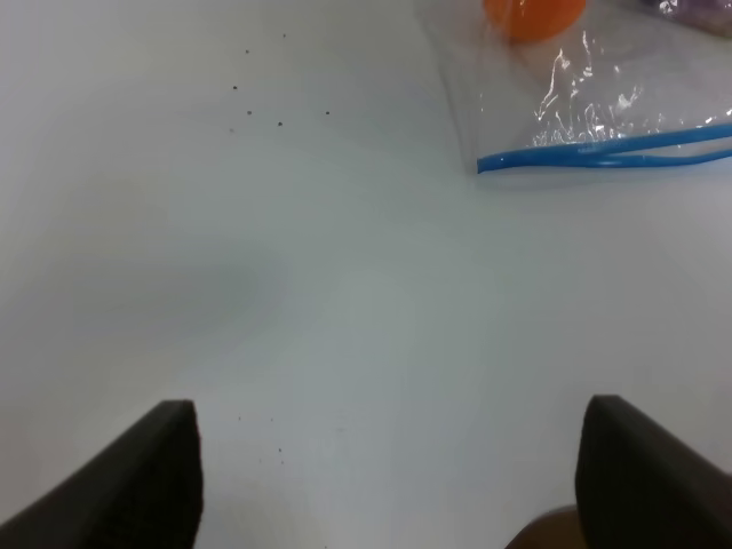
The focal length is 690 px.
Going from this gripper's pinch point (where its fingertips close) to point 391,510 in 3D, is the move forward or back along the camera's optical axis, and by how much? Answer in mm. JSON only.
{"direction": "forward", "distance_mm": 215}

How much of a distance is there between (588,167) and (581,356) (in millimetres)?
136

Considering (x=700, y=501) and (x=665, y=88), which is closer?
(x=700, y=501)

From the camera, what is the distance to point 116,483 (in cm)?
9.2

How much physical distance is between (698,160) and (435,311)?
0.676ft

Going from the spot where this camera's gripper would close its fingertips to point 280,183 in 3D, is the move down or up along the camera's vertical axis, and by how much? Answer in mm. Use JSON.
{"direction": "up", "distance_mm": 90}

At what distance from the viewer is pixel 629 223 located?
428 millimetres

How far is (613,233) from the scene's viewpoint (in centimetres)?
42.4

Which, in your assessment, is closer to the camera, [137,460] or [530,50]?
[137,460]

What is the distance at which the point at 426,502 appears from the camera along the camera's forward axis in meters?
0.34

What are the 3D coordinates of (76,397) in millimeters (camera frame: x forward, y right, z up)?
(361, -153, -61)

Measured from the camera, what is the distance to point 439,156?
1.490 feet

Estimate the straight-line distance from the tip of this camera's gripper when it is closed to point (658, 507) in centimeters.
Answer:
4.6

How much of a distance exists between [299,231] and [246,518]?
0.17 metres

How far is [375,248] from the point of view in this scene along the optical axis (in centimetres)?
41.4

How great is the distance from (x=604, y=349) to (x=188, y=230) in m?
0.25

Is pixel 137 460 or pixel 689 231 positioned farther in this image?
pixel 689 231

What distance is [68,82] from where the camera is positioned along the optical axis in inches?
18.90

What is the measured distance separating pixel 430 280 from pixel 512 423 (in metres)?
0.09

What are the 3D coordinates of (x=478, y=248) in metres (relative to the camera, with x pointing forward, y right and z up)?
(0.415, 0.064, 0.018)

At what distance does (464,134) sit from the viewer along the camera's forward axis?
465 millimetres

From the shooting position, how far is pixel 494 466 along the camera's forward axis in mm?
351

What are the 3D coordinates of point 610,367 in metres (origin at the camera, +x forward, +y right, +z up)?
(0.378, 0.129, -0.048)

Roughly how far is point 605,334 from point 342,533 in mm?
179

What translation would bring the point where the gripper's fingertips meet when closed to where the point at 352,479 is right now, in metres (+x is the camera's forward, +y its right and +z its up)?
(0.222, -0.013, -0.070)
